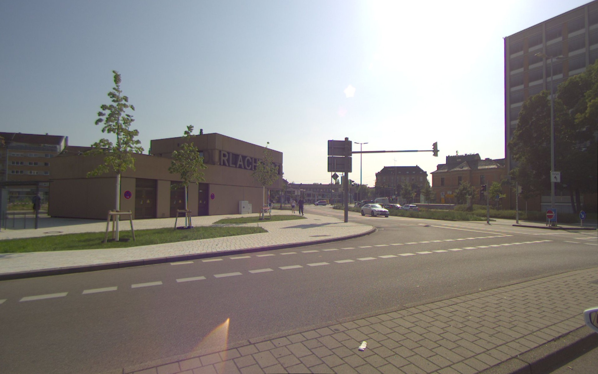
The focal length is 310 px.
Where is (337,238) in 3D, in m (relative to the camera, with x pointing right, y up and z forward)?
(1.41, -1.84, 12.01)

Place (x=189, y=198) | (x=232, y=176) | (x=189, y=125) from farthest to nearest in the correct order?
(x=232, y=176), (x=189, y=198), (x=189, y=125)

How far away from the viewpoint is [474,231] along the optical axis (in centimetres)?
1448

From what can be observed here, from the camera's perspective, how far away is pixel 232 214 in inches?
1104

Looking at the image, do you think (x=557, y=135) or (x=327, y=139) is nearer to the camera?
(x=327, y=139)

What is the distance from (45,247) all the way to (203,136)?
21488 mm

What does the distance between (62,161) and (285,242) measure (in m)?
22.9

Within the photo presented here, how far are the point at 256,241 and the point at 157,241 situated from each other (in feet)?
11.3

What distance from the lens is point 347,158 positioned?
78.1 ft

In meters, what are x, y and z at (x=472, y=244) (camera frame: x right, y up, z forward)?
(5.72, -1.77, 10.24)

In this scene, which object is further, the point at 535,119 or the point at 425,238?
the point at 535,119

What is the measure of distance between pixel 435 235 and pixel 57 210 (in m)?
26.8

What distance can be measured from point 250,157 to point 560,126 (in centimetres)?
3775

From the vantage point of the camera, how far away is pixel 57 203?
78.1ft

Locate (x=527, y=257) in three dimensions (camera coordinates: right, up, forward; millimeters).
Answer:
(5578, -1616, 7553)

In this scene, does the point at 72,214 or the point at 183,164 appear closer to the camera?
the point at 183,164

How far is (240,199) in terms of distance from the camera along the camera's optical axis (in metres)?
31.7

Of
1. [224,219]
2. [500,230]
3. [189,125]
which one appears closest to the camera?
[500,230]

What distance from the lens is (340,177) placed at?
926 inches

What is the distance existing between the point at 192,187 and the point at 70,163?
8.85 metres

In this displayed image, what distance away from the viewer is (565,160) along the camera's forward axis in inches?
1404

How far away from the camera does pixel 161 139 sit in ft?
105

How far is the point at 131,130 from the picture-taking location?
1099 centimetres
